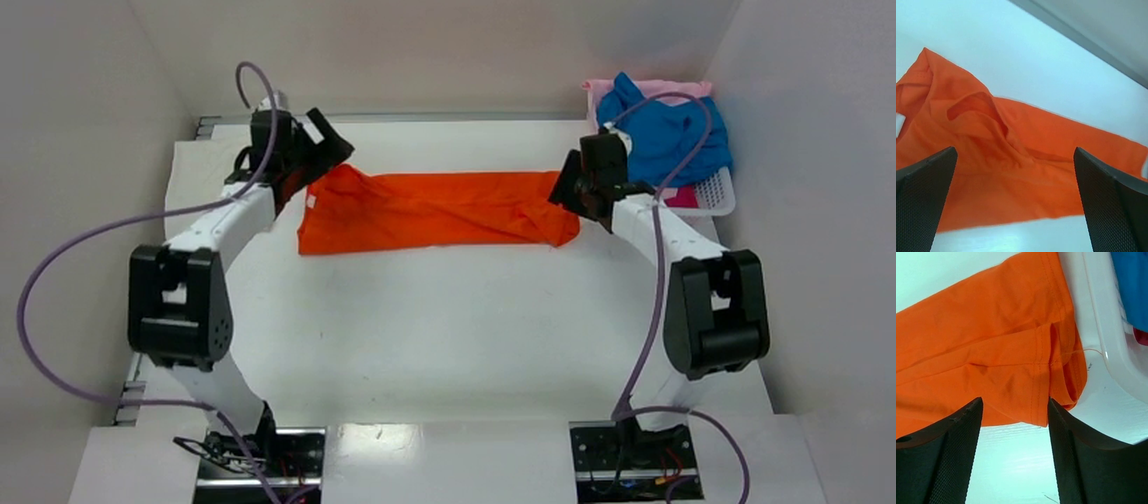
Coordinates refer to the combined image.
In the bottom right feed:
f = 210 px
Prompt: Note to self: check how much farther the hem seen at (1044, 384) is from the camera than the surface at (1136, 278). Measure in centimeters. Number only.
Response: 8.4

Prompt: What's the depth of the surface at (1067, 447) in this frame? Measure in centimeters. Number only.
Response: 8.4

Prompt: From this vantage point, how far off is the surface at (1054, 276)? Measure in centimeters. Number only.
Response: 20.8

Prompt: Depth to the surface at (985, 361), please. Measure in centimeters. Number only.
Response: 24.2

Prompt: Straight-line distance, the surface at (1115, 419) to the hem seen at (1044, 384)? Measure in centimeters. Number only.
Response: 8.7

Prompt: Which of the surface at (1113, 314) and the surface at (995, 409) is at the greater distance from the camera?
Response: surface at (995, 409)

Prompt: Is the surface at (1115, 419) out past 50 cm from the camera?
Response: no

